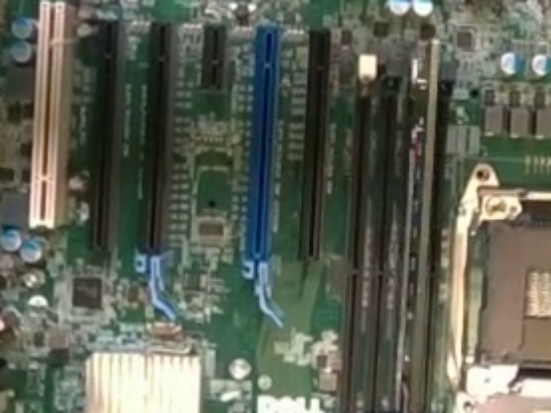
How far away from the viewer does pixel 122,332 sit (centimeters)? 32.5 centimeters
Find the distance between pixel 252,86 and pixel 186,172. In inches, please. 1.7 inches
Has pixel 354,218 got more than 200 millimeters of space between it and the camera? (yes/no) yes
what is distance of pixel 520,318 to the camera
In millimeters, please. 316 millimeters
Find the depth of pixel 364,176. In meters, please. 0.309 meters
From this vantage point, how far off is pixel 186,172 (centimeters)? 31.8 centimeters
